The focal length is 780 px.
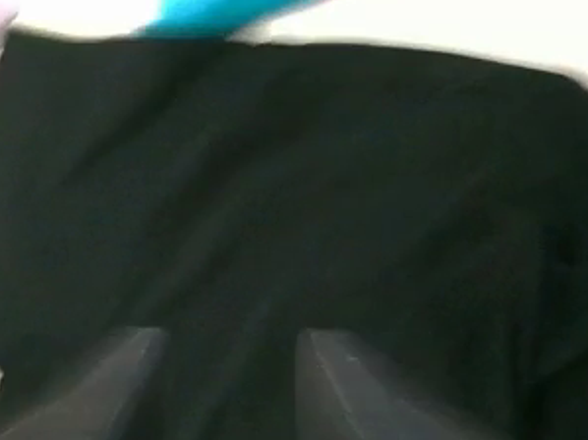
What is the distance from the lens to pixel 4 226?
43.2cm

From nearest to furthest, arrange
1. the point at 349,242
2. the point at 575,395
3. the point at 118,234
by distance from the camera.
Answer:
1. the point at 575,395
2. the point at 349,242
3. the point at 118,234

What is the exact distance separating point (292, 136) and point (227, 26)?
7.7cm

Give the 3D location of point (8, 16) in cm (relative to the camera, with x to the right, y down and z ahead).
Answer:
(-18.0, -12.9, 47.9)

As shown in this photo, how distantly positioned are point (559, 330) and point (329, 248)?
96 millimetres

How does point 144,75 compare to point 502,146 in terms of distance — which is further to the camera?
point 144,75

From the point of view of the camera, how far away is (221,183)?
1.176 ft

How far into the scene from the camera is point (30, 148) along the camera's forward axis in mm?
435

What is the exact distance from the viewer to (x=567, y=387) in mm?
265

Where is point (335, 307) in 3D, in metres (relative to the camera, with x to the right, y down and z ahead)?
(0.016, 0.035, 0.315)

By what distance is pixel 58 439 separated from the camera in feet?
0.284

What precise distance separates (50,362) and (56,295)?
0.035 meters

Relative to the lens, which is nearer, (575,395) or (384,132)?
(575,395)

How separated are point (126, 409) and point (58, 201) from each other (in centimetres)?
32.3

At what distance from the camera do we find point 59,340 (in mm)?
386

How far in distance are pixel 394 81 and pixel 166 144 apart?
0.392ft

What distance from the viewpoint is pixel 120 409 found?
0.103m

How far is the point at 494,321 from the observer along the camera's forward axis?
0.924 ft

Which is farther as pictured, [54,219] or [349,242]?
[54,219]

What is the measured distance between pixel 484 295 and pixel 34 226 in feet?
0.826

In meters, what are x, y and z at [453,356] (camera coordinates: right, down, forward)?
(0.057, 0.050, 0.285)

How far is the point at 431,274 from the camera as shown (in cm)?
29.8

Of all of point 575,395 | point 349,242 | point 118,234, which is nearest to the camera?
point 575,395
